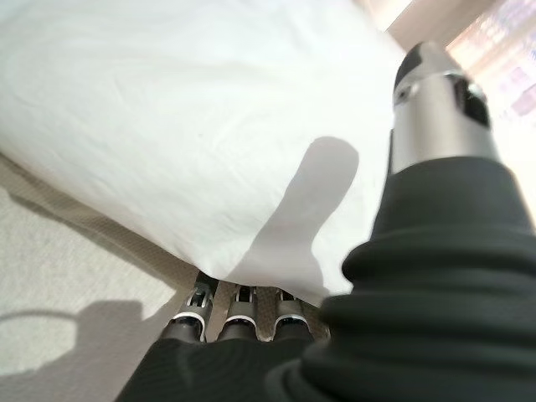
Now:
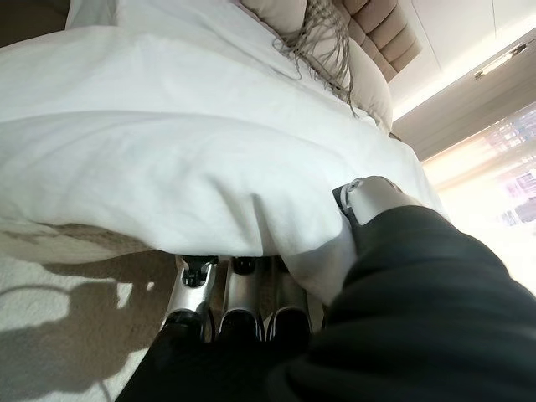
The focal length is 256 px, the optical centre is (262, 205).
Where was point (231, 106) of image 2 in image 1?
out of view
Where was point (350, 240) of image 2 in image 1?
moved
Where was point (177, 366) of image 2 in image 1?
on the gripper
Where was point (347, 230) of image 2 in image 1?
moved
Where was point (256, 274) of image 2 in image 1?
moved
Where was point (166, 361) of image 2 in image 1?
on the gripper
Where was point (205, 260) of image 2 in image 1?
on the gripper
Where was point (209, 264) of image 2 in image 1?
on the gripper
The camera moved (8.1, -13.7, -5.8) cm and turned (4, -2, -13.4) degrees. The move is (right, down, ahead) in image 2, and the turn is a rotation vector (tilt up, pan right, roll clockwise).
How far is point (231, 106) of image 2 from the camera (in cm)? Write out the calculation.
Match in image 1: out of view, so can't triangulate
Depth by eye ≈ 38.9 cm
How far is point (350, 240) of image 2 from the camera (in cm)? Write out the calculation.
Match in image 1: it moved, so can't triangulate
Depth by eye ≈ 7.8 cm
